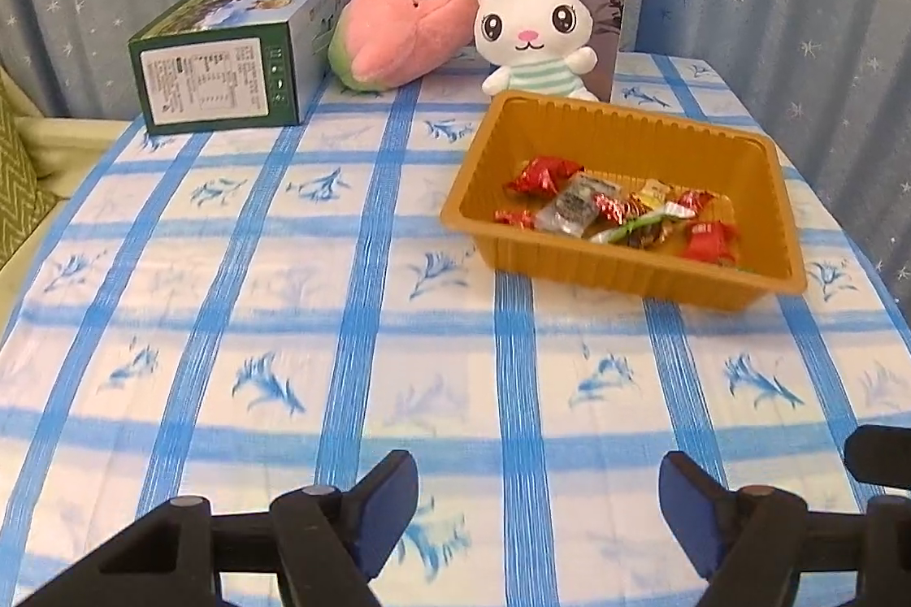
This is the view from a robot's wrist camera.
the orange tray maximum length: 27.3 centimetres
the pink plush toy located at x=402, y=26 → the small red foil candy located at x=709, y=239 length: 41.3 centimetres
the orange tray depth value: 56.6 centimetres
